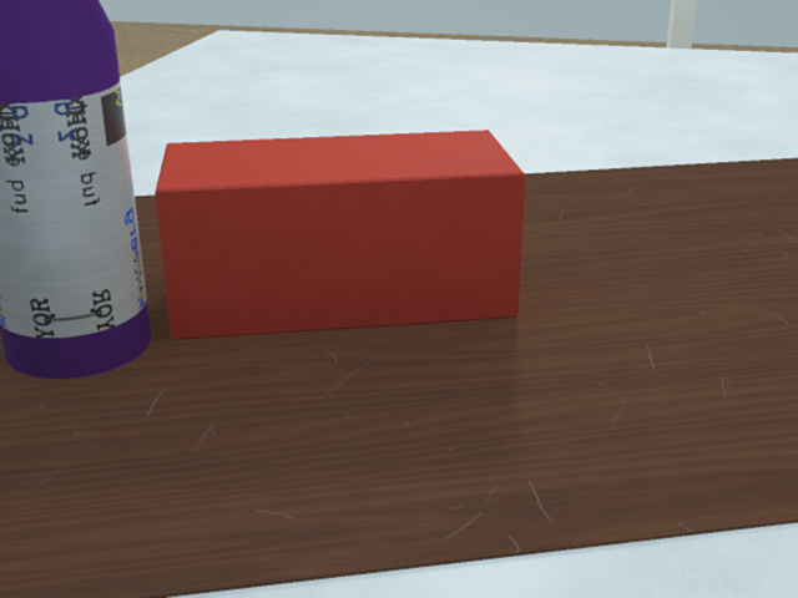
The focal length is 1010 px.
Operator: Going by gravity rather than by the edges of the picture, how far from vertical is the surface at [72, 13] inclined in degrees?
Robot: 20
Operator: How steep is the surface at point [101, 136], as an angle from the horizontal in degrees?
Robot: 90
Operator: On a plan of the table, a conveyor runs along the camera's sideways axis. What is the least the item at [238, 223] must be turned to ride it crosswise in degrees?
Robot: 82
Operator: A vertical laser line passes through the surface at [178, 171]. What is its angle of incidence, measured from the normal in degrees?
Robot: 0
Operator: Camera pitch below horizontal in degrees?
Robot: 25
